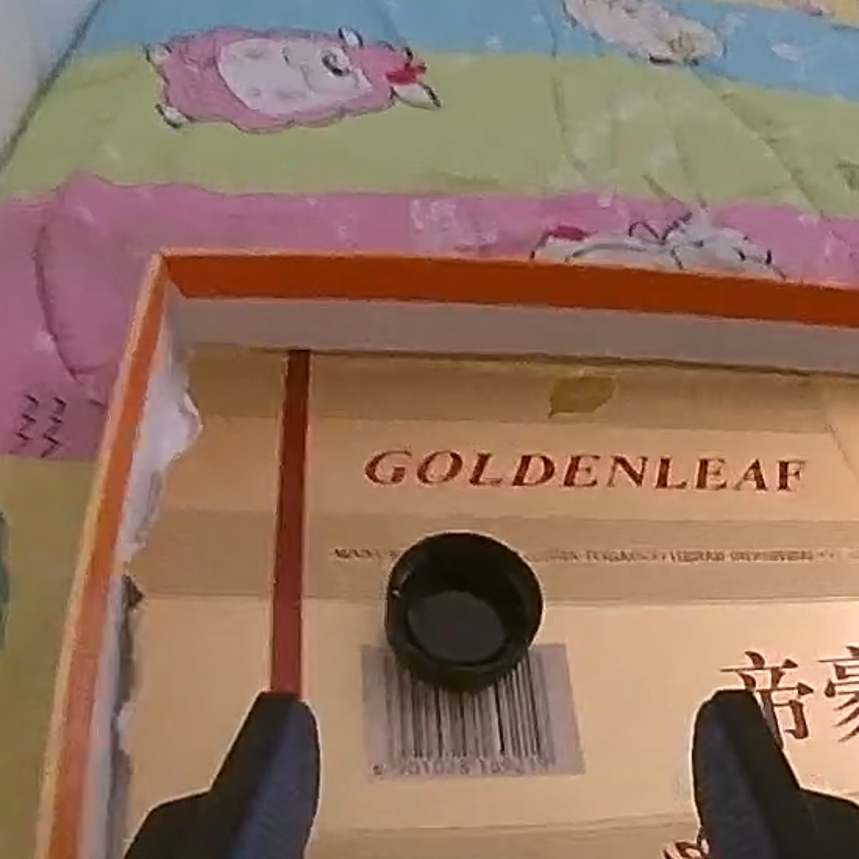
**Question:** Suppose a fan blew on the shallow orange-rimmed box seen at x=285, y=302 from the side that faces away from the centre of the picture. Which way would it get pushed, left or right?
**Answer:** Right

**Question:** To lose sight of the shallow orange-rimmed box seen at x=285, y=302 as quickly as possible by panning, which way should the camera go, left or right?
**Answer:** Right

